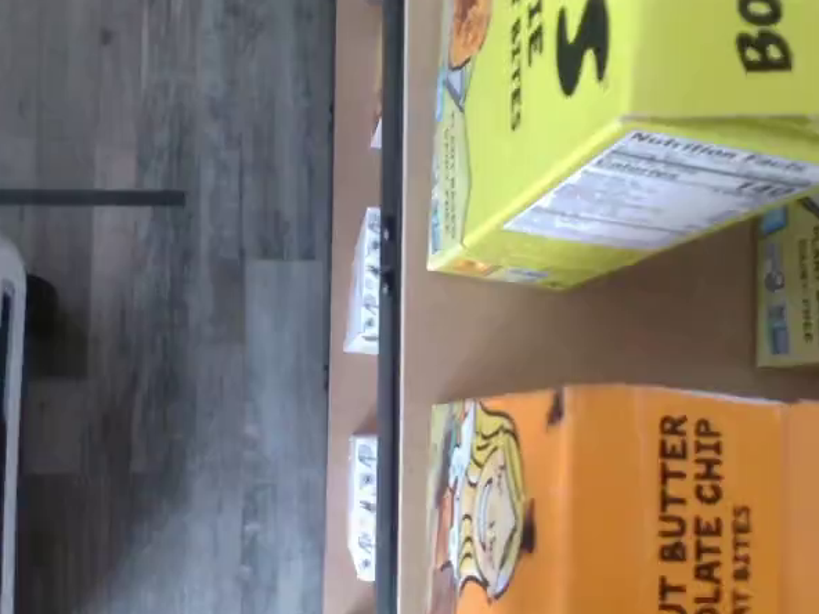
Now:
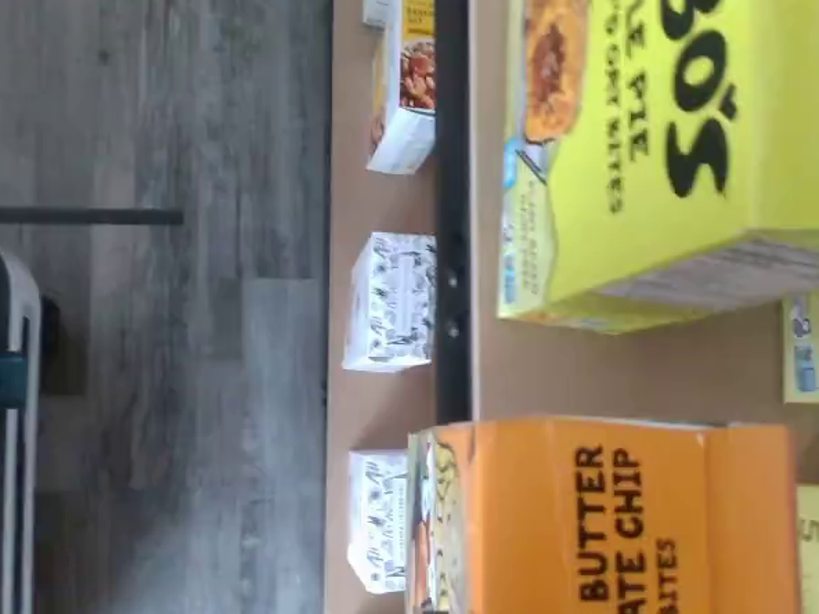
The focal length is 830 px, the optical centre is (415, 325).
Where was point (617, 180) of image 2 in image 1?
[517, 91]
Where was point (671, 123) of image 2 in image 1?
[562, 9]
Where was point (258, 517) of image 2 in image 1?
[259, 502]
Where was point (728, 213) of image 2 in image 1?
[606, 105]
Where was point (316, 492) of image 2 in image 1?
[318, 479]
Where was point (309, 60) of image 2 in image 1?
[313, 36]
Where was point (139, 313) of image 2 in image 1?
[139, 295]
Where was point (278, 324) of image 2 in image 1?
[281, 307]
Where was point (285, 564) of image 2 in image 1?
[287, 552]
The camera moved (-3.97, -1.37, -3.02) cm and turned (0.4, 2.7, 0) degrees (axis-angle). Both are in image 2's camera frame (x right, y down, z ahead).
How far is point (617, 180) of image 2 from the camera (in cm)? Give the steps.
Match in image 1: (517, 91)
Lens distortion: small
With the camera's turn undone = (517, 91) rotated by (-0.4, -2.7, 0) degrees = (477, 98)
Disparity in x = 477 - 617 = -140 px
Pixels from centre = 477 - 415 = 62 px
Depth = (focal length × move right - pixels from centre × move ahead) / disparity = (830 × (-3.97) - 62 × (-3.02)) / (-140) = (-3295.1 - (-187.24)) / (-140) = -3107.86 / (-140) = 22.2 cm
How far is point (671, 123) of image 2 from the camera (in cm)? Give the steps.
Match in image 1: (562, 9)
Lens distortion: small
With the camera's turn undone = (562, 9) rotated by (-0.4, -2.7, 0) degrees = (522, 18)
Disparity in x = 522 - 671 = -149 px
Pixels from centre = 522 - 415 = 107 px
Depth = (focal length × move right - pixels from centre × move ahead) / disparity = (830 × (-3.97) - 107 × (-3.02)) / (-149) = (-3295.1 - (-323.14)) / (-149) = -2971.96 / (-149) = 19.9 cm
